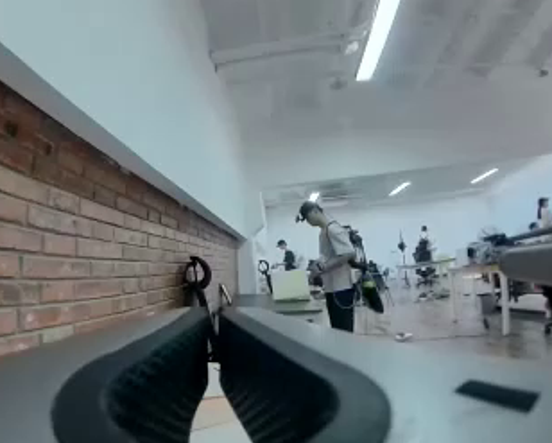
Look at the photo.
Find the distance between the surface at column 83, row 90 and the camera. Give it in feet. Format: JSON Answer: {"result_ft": 1.5}
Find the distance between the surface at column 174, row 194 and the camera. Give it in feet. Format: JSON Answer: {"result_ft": 3.9}
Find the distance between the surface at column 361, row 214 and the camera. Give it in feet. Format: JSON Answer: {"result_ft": 20.0}
